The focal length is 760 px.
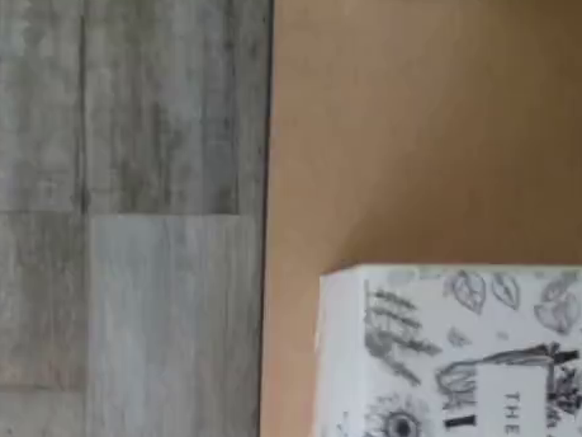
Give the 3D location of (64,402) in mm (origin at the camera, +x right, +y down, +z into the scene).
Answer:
(-124, 100, 410)

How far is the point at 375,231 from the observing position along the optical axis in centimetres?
35.0

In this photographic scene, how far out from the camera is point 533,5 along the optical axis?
0.36 m

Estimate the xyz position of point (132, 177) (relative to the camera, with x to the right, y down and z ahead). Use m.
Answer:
(-0.088, -0.023, 0.424)

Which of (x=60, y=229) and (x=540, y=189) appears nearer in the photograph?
(x=540, y=189)

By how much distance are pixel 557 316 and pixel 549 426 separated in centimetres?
2.3

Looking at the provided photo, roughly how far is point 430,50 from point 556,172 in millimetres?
80

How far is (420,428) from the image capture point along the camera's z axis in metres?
0.16

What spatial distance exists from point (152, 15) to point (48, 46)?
60 mm

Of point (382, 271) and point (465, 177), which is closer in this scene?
point (382, 271)

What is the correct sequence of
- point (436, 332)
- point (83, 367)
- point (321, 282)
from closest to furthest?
point (436, 332) < point (321, 282) < point (83, 367)

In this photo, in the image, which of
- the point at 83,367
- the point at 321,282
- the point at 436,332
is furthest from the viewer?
the point at 83,367

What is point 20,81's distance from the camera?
42.6 cm

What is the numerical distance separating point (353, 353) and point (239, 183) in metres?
0.26

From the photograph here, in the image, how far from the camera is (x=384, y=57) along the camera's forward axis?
14.07 inches

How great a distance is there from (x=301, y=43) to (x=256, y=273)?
0.426 feet

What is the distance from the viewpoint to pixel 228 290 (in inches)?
16.54

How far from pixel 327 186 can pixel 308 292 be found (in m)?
0.05

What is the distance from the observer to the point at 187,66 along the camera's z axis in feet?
1.41

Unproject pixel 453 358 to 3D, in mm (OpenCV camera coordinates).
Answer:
(35, 30, 164)

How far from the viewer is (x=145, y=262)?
420 millimetres

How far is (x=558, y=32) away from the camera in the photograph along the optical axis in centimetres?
36.1
